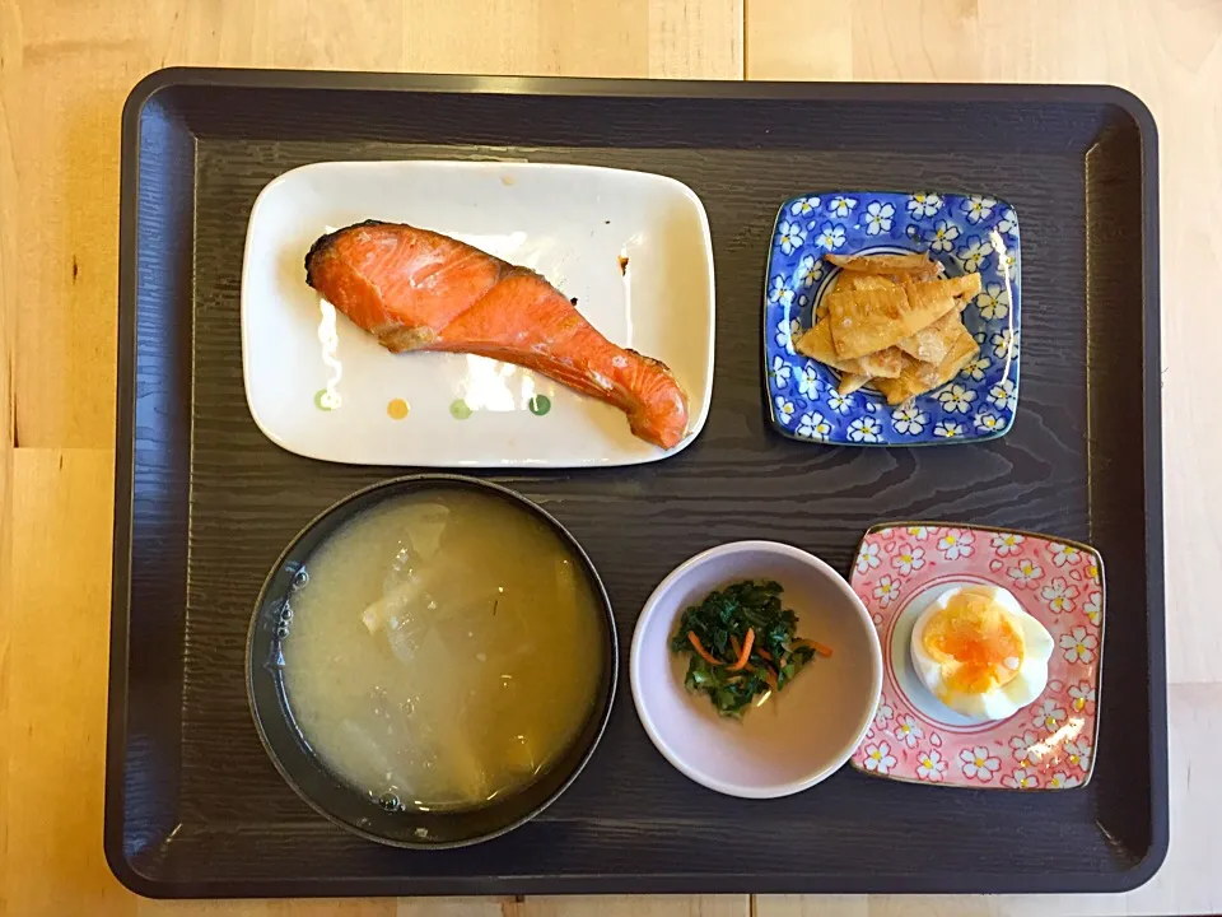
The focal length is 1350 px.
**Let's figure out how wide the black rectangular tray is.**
403 millimeters

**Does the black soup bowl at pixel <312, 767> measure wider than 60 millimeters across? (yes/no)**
yes

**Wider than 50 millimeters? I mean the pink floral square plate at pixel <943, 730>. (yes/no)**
yes

